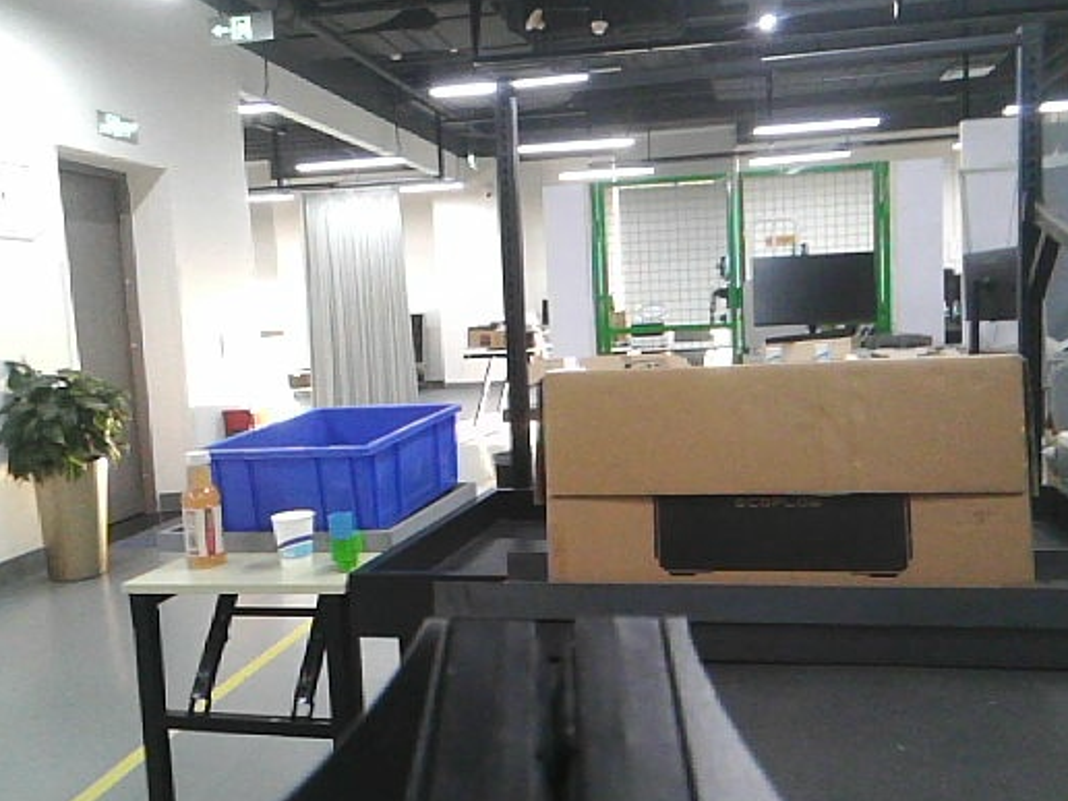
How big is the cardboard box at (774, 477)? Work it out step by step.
Physical size ≈ 46.3 cm
Endpoints: (548, 486), (1026, 469)
Size in pixels = √((1026 − 548)² + (486 − 469)²) = 478 px
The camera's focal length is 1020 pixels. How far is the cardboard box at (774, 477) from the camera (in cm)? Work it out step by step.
Distance from the camera = focal length × physical size / size in pixels = 1020 × 46.3 / 478 = 98.8 cm
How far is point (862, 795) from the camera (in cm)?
75.2
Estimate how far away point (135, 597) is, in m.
1.690
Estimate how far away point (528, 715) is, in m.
0.091
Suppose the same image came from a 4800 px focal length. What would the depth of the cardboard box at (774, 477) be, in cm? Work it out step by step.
Distance from the camera = focal length × physical size / size in pixels = 4800 × 46.3 / 478 = 464.9 cm
